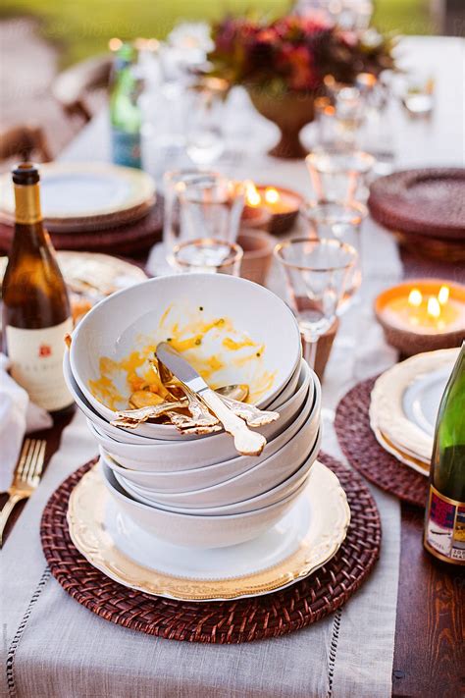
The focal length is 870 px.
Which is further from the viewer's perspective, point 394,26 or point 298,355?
point 394,26

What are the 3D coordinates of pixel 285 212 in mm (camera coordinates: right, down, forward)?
(90, -230, 1462)

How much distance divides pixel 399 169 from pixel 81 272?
31.3 inches

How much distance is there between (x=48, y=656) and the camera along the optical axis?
68 cm

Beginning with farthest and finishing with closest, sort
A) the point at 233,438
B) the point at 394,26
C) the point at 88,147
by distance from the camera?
the point at 394,26 > the point at 88,147 > the point at 233,438

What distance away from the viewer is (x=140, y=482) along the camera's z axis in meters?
0.68

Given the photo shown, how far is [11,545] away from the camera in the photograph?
31.1 inches

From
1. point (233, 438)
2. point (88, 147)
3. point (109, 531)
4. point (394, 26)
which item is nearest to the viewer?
point (233, 438)

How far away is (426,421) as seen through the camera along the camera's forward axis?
0.93 m

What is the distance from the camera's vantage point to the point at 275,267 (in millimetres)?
1337

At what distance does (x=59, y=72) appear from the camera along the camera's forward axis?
5621mm

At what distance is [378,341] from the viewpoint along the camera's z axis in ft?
3.85

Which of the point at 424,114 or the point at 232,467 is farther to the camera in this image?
the point at 424,114

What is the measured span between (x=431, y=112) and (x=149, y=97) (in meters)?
0.70

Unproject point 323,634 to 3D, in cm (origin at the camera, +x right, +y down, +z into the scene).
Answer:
(7, 23, 70)

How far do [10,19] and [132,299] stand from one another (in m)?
6.86

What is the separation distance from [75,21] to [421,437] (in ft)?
21.9

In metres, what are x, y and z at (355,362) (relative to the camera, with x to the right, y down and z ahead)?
(0.16, 0.02, 1.12)

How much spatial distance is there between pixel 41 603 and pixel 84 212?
850 millimetres

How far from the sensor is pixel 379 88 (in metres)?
1.85

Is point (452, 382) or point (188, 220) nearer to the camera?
point (452, 382)

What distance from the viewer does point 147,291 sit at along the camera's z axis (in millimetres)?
816

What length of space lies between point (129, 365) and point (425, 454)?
312 mm
